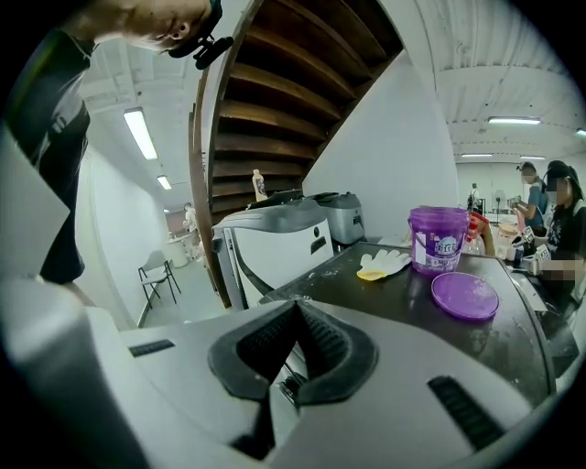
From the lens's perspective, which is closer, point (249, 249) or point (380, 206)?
point (249, 249)

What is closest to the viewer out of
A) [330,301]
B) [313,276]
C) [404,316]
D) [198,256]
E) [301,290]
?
[404,316]

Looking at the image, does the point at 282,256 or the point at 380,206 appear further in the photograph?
the point at 380,206

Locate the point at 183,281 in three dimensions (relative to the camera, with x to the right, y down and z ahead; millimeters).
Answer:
(-2273, 987, 2283)

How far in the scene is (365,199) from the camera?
4.424 ft

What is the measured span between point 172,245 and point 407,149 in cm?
505.8

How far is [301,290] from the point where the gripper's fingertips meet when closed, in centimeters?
25.3

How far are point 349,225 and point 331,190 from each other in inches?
27.18

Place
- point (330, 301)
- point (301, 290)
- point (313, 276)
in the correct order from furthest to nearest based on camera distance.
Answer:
point (313, 276)
point (301, 290)
point (330, 301)

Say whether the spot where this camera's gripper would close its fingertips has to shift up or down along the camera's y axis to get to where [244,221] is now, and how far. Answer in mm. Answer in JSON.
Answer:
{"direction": "up", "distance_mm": 105}

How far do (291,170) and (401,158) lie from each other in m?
1.235

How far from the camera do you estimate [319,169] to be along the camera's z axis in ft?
5.485

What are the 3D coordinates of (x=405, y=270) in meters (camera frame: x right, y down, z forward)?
(0.311, 0.107, 0.329)

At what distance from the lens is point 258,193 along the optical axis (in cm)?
78.1

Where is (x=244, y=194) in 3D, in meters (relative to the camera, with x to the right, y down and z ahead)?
(-0.651, -0.483, 1.654)

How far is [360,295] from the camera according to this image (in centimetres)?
28.4

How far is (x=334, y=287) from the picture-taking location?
333mm

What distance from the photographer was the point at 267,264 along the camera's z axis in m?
0.554

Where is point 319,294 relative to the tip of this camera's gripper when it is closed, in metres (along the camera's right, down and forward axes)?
(0.063, 0.095, 0.208)

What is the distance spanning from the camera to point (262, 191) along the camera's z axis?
785mm

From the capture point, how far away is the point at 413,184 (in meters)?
0.979

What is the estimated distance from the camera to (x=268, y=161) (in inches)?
57.76

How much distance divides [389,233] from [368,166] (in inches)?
27.80

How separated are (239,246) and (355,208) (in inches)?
39.09

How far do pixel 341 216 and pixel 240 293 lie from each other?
2.922 ft

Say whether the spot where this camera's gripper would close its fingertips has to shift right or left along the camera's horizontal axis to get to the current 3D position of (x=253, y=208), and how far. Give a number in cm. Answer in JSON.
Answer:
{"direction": "left", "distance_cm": 21.6}

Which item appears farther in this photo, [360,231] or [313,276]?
[360,231]
